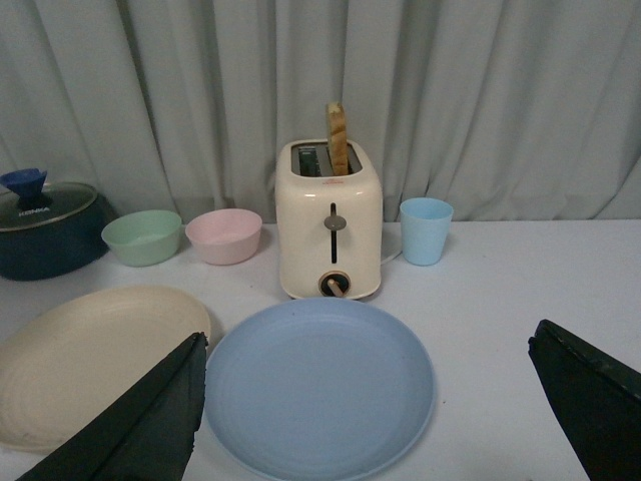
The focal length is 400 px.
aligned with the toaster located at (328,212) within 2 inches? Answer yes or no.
no
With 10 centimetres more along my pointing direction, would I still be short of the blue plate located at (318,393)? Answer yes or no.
yes
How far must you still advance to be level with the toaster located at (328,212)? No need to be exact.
approx. 33 centimetres
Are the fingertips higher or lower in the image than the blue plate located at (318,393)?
higher
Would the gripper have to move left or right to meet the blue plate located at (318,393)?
left
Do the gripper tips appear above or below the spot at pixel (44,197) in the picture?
below
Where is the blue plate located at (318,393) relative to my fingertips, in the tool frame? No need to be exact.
1 centimetre left, 26 centimetres down and 19 centimetres forward
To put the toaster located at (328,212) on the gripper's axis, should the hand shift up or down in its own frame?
down
